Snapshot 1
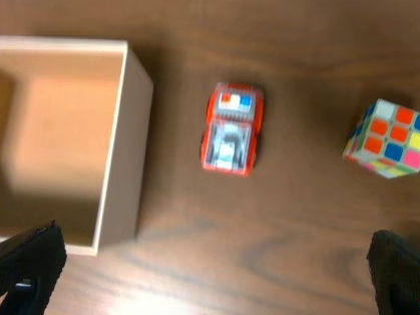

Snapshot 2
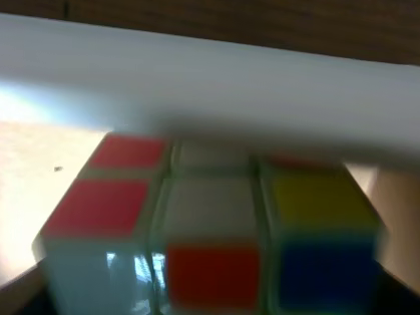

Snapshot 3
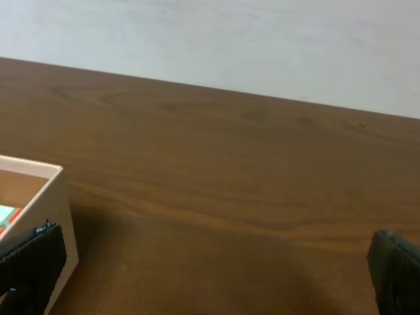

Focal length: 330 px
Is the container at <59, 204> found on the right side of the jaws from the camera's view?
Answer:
no
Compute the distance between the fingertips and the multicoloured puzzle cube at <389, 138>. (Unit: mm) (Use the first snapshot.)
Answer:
274 mm
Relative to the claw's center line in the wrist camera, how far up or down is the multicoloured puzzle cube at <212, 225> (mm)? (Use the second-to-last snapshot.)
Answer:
32 mm up
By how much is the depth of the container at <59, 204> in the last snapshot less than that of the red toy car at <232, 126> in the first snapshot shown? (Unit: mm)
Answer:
84 mm
